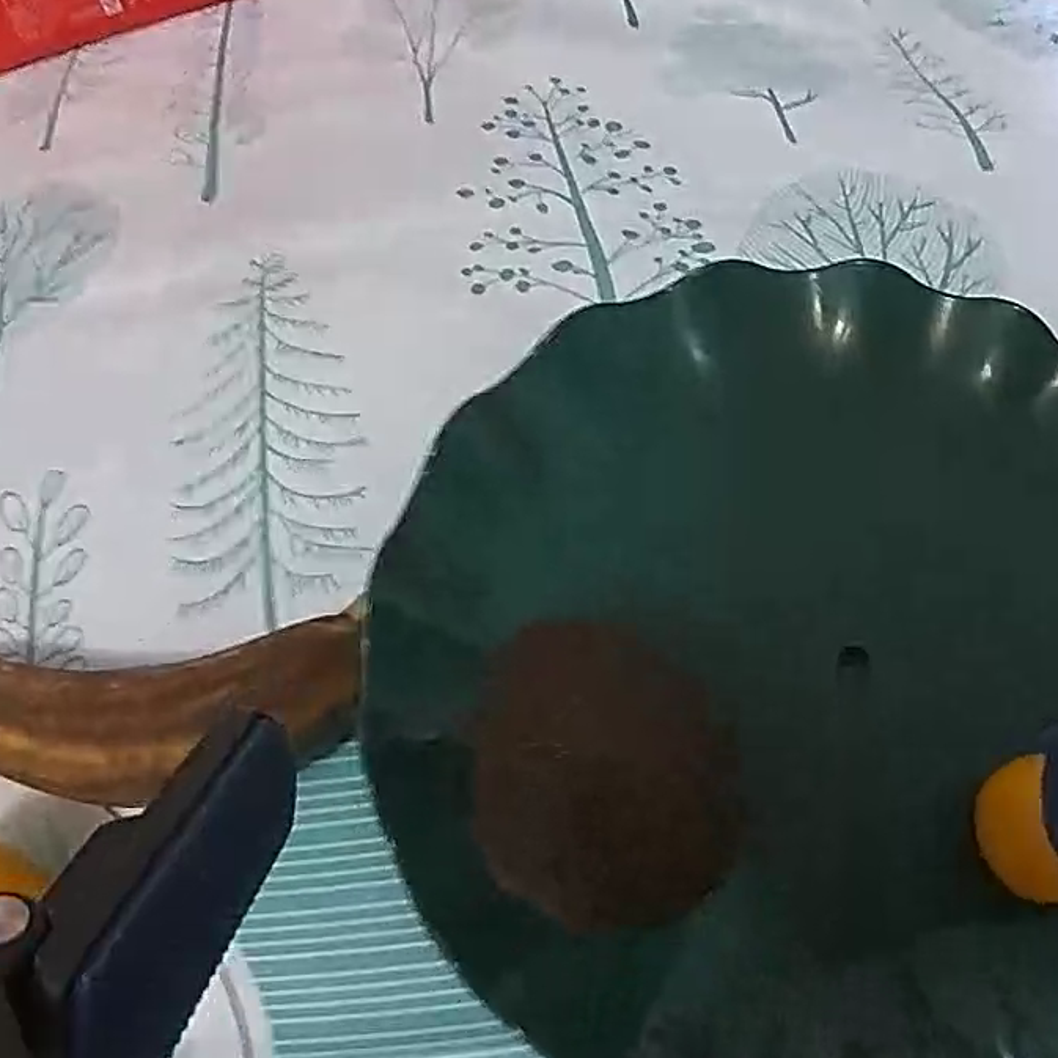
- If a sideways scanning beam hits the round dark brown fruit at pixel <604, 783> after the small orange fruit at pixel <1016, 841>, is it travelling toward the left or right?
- left
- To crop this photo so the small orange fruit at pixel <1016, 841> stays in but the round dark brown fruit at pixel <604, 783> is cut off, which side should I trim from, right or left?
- left
